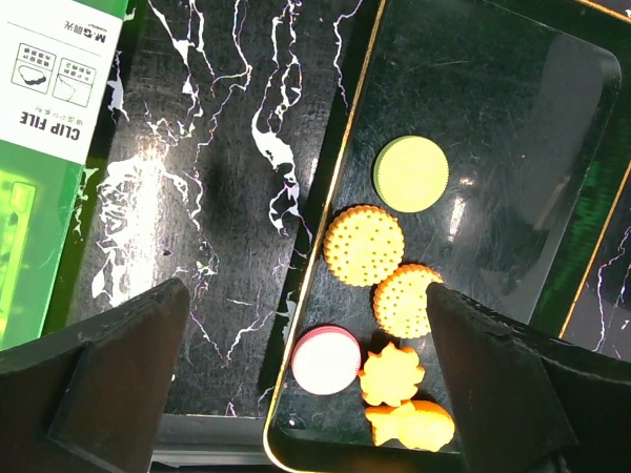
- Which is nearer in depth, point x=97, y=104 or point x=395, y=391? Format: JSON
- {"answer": "point x=97, y=104"}
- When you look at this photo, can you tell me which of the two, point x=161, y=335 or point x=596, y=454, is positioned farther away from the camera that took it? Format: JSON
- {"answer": "point x=161, y=335"}
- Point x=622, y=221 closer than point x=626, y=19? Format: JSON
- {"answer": false}
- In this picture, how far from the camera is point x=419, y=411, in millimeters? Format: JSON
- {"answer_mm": 270}
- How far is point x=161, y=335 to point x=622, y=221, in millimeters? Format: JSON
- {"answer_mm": 313}
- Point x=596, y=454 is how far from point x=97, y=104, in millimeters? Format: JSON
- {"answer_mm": 218}
